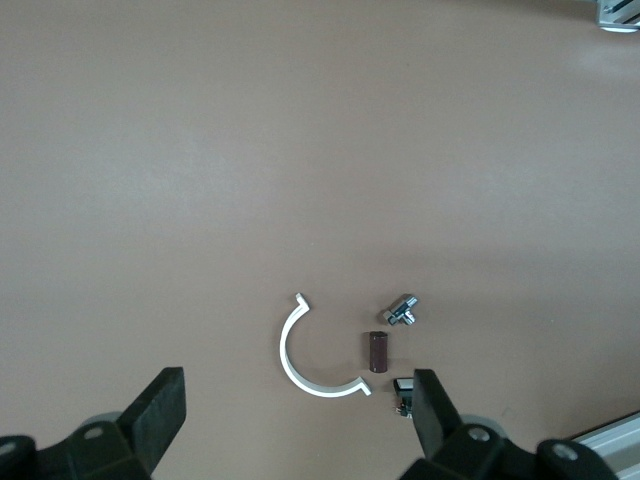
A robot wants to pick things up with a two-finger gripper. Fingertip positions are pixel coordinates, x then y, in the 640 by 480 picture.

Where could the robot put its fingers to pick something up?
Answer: [[363, 352], [391, 351]]

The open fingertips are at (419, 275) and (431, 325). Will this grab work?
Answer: No

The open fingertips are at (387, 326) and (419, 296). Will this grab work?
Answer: Yes

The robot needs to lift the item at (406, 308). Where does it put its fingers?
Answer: [[392, 298], [414, 326]]

